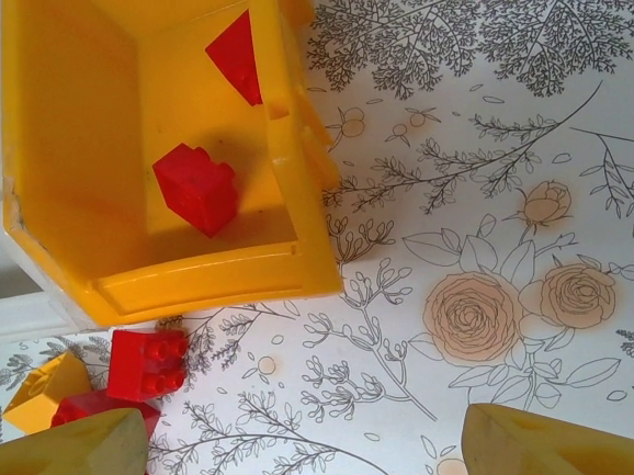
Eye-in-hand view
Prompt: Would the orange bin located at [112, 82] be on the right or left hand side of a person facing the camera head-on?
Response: right

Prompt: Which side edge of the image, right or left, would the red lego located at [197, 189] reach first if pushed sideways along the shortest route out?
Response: left

